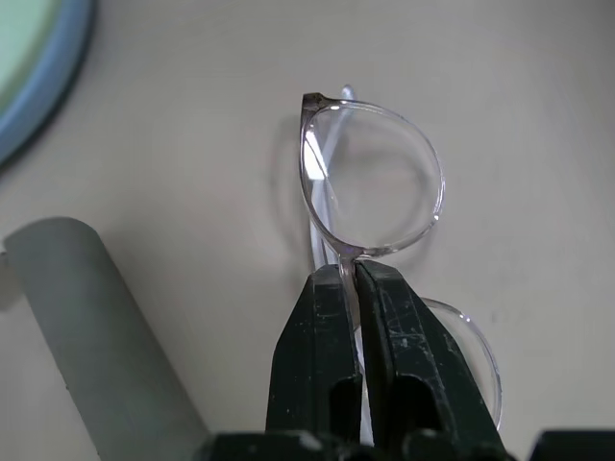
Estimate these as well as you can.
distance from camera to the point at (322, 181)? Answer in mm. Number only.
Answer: 115
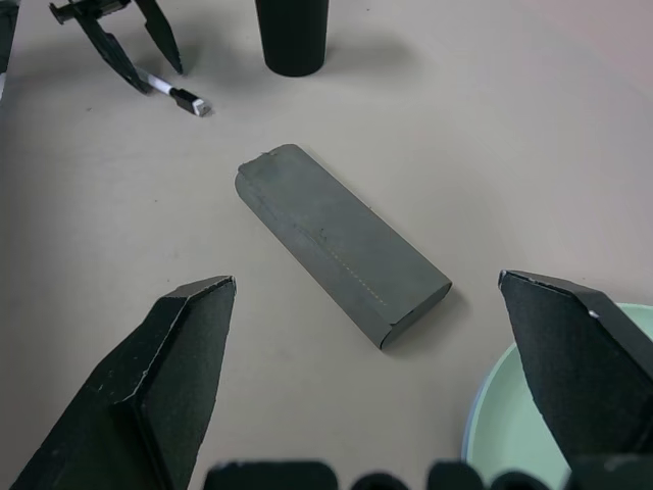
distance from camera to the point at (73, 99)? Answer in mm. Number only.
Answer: 347
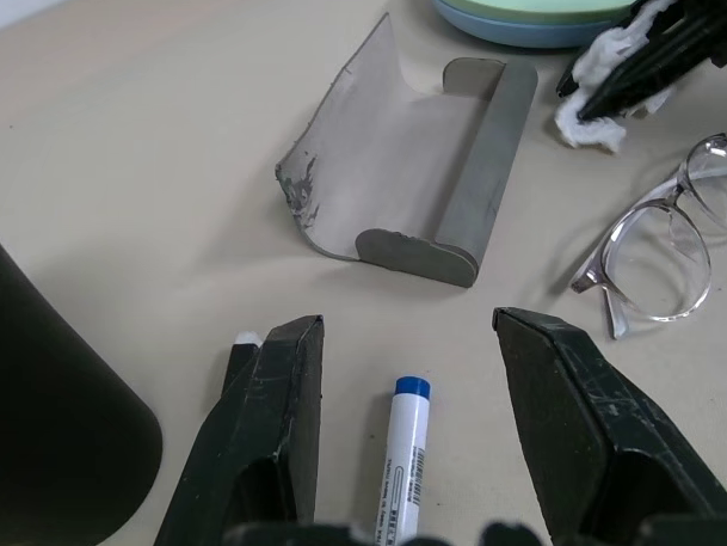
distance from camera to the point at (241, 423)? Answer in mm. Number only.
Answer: 64
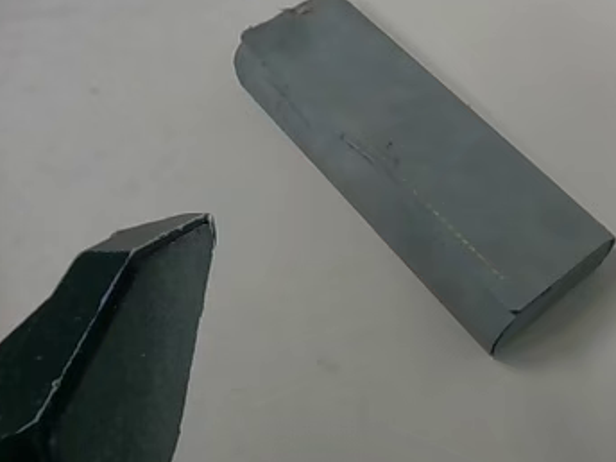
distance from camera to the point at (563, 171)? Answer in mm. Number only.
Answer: 256
